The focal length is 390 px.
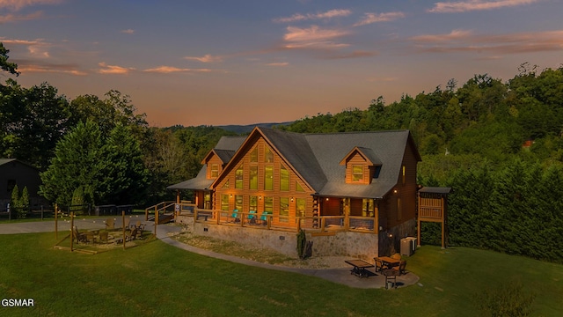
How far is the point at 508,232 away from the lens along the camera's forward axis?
28.4 meters

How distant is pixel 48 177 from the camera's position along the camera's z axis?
4109cm

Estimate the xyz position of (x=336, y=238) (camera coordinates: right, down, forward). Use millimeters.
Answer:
(3443, 4986, 24734)

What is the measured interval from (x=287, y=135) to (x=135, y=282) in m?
16.9

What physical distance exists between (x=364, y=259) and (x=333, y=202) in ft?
17.1

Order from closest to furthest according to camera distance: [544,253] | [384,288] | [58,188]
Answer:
1. [384,288]
2. [544,253]
3. [58,188]

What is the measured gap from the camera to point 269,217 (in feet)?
86.2

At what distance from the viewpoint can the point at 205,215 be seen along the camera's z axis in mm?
29594

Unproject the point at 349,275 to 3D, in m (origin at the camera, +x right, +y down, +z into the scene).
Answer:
(3.66, 6.26, 21.22)

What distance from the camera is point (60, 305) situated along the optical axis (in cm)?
1642

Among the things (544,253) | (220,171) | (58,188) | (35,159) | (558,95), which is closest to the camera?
(544,253)

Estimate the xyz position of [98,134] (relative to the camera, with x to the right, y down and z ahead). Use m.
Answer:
(-19.19, -2.54, 41.53)

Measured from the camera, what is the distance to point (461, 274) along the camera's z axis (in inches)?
899

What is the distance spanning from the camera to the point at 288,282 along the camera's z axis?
19750mm

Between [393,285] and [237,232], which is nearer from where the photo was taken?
[393,285]

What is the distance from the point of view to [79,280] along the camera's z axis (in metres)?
19.2

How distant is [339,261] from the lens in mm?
23562

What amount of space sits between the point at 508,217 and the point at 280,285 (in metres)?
18.9

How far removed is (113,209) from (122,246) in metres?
16.4

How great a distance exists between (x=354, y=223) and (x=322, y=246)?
8.09ft

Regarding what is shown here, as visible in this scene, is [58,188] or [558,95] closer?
[58,188]

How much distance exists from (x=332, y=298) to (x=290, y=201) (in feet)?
35.2

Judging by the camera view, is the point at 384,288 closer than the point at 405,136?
Yes
